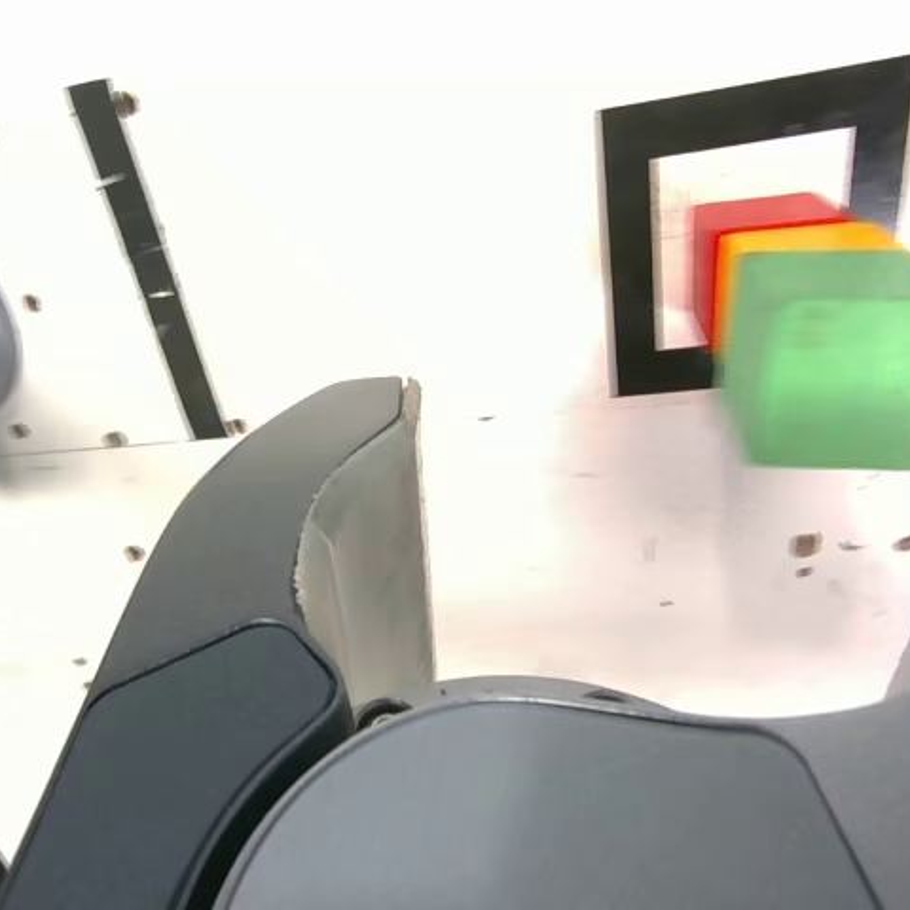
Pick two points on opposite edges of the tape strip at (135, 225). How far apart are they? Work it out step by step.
Actual size ≈ 14.9 cm
Edges: (87, 85), (209, 438)
Size in pixels = √((209 − 87)² + (438 − 85)²) = 373 px
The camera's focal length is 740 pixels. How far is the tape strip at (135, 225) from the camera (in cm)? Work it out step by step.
Distance = focal length × actual size ÷ size in pixels = 740 × 14.9 ÷ 373 = 29.6 cm
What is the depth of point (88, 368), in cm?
33.5
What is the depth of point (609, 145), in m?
0.254
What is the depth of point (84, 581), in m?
0.402
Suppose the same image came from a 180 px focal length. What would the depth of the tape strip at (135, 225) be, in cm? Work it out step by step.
Distance = focal length × actual size ÷ size in pixels = 180 × 14.9 ÷ 373 = 7.2 cm
